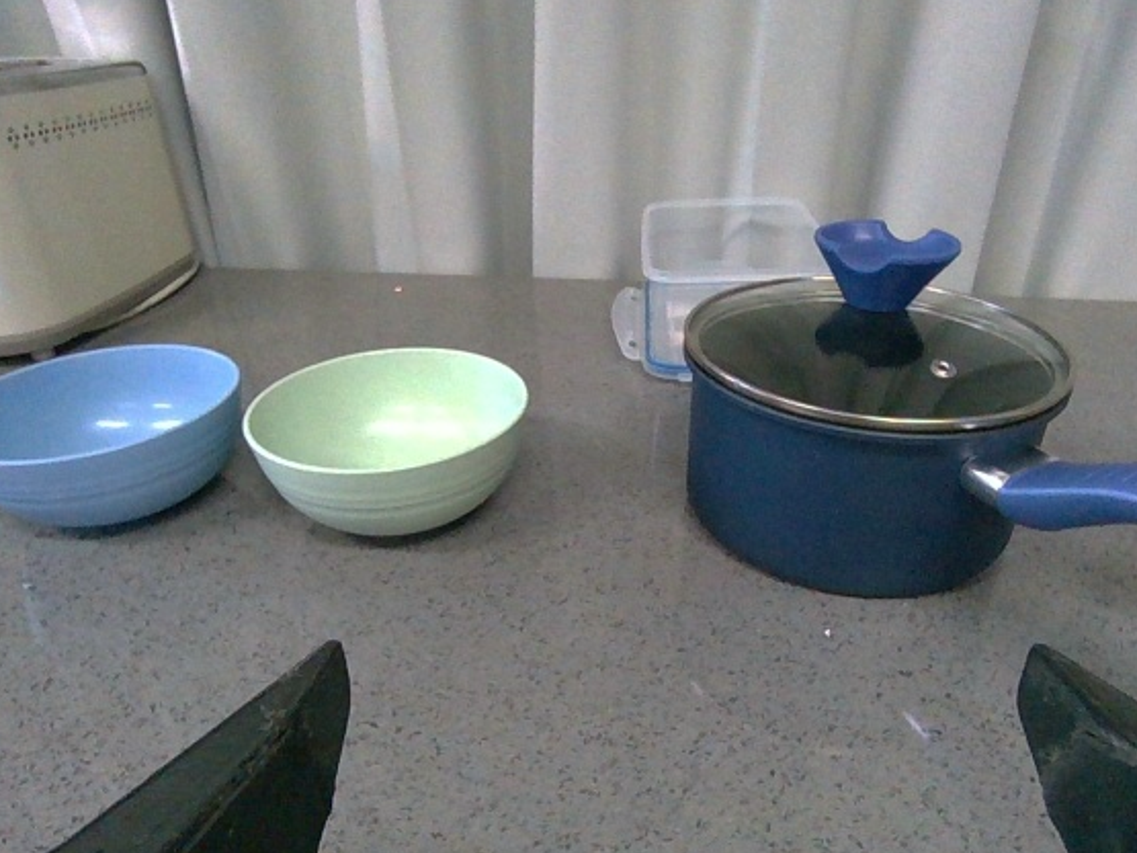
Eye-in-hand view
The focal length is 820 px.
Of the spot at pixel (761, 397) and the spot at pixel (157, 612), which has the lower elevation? spot at pixel (157, 612)
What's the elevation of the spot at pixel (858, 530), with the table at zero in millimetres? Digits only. 37
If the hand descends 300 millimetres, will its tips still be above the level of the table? No
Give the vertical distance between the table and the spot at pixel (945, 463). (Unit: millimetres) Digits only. 71
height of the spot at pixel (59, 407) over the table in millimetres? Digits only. 37
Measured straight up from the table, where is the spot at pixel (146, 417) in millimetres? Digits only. 23
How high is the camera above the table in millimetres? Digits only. 224
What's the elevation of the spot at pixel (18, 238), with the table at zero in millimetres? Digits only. 87
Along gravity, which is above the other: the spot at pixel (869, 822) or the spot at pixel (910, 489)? spot at pixel (910, 489)
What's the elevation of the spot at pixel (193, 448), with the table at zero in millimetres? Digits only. 42
